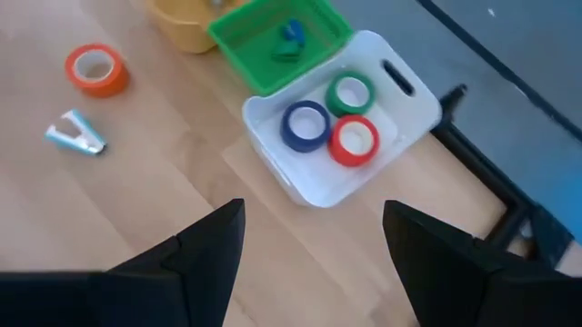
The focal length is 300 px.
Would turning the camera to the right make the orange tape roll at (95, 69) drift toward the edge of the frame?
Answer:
Yes
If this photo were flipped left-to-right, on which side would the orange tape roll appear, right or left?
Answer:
Right
